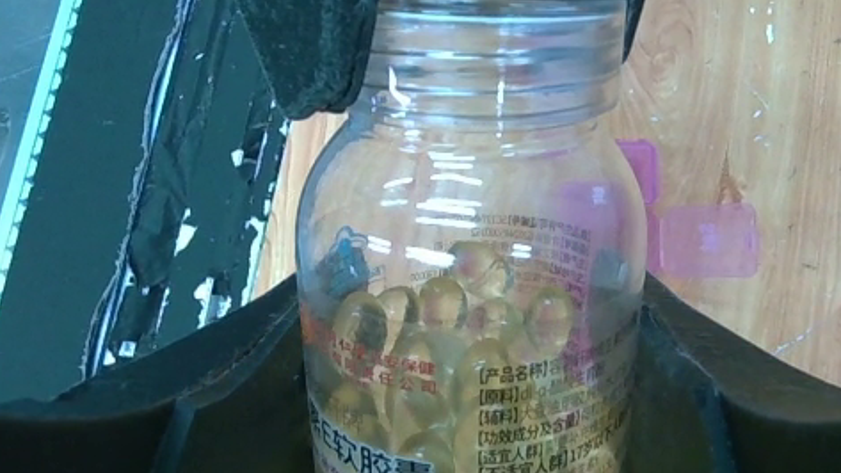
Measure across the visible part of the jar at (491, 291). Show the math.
Actual size ≈ 4.6 cm
Edge pixels: (299, 291), (639, 291)
Size in pixels = 639 - 299 = 340 px
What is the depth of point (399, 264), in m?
0.081
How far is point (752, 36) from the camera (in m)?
0.314
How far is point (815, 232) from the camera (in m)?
0.299
